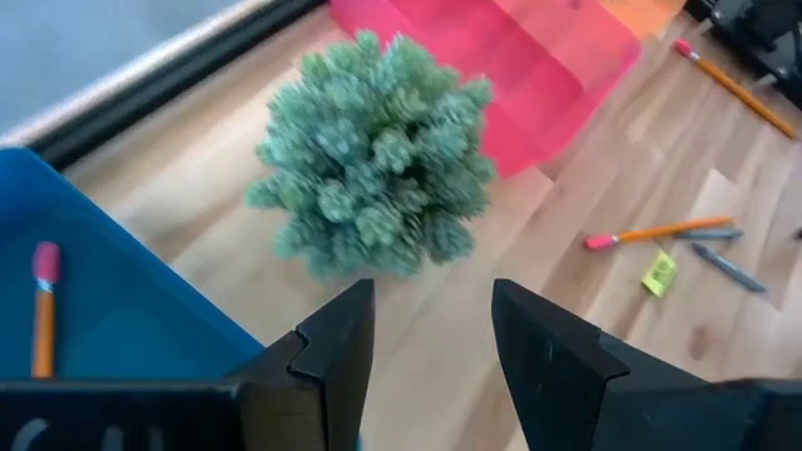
Would the gripper fingertips overshoot the plant at (382, 173) given a forward move of 20 centimetres? True or false? true
Determine whether the grey crayon at (708, 254) must move left or right to become horizontally centred in the image. left
compared to the grey crayon at (708, 254), is the plant at (382, 173) closer to or farther from the camera? closer
Would moving the pink eraser at (45, 256) left or right bring it to the horizontal centre of the image? right
